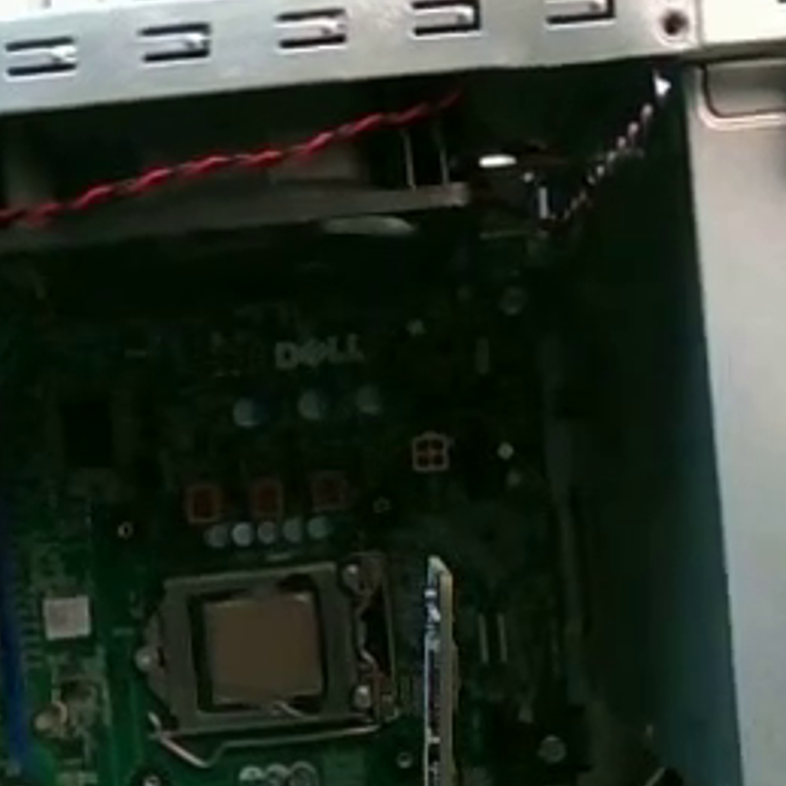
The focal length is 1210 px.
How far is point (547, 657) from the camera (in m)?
0.354
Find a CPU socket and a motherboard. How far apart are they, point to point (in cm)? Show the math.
CPU socket: at (277, 650), depth: about 34.8 cm
Motherboard: at (86, 523), depth: about 35.2 cm
Offset in the image plane: about 6.7 cm
Depth offset = 35.2 - 34.8 = 0.4 cm
Distance = sqrt(offset in the image plane^2 + depth offset^2) = sqrt(6.7^2 + 0.4^2) = 6.7 cm
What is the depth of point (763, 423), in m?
0.210
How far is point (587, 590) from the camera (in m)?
0.354
